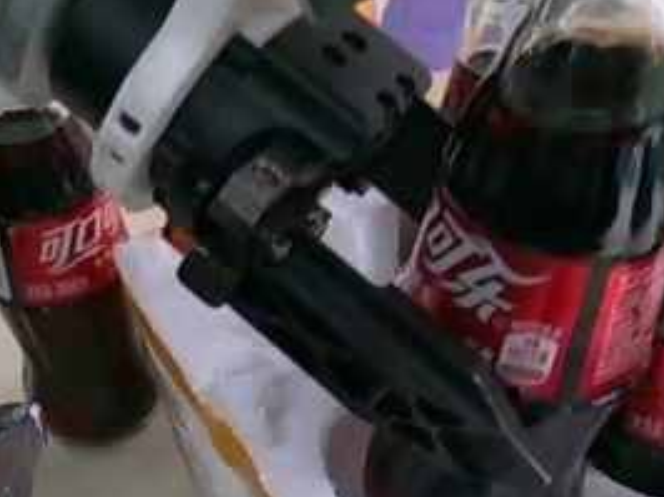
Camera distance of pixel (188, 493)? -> 35.1cm
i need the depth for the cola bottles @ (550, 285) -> 19.4cm
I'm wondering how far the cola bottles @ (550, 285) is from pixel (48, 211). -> 18.0cm
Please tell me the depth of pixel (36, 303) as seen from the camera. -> 32.7cm
